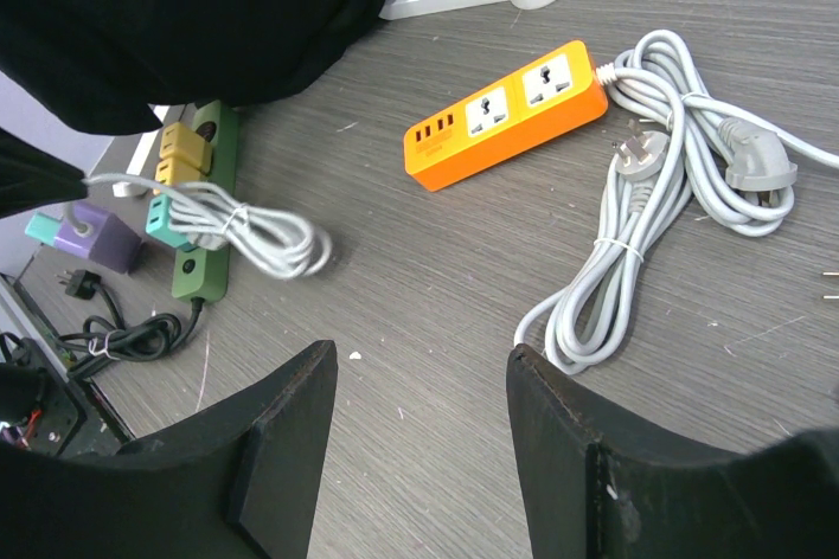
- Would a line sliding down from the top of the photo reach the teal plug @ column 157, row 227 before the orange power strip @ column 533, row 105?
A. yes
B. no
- B.
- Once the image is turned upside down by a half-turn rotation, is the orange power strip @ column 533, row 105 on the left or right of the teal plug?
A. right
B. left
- B.
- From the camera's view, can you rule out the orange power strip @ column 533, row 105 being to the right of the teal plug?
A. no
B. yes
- A.
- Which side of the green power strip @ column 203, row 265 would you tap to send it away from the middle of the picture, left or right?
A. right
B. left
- A.
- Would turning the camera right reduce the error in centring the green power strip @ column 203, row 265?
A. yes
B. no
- B.
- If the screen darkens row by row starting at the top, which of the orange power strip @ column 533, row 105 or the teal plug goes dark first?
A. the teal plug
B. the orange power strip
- B.
